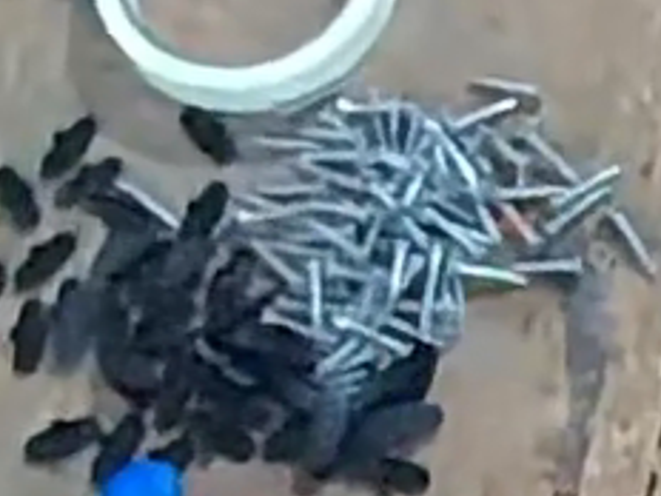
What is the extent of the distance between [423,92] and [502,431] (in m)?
0.111

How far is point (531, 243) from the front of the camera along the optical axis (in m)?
0.507

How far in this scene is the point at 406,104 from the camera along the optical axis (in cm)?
52.6

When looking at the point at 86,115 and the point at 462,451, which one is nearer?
the point at 462,451

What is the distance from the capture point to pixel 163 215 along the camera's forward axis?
0.531 metres

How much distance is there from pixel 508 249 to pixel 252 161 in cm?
8.5

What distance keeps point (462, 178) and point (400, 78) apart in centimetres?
4.2

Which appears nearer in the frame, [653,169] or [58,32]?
[653,169]

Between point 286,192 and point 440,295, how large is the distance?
0.193ft

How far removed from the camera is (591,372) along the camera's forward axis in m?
0.494

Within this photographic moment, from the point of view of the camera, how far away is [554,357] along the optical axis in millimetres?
496

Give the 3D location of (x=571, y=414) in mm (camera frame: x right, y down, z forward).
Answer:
(69, 48, 490)

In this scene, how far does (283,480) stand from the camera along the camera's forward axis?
19.61 inches

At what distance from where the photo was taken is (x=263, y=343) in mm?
509

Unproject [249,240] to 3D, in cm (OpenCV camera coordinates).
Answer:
(-2.4, -0.2, 52.2)

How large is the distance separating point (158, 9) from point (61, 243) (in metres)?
0.085

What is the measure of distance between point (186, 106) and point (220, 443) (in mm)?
108

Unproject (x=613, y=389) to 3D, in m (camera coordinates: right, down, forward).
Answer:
(0.081, 0.041, 0.490)

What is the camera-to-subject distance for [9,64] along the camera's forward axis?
0.567m

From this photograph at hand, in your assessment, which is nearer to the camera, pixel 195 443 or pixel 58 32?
pixel 195 443

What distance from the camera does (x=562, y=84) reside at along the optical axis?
526 millimetres
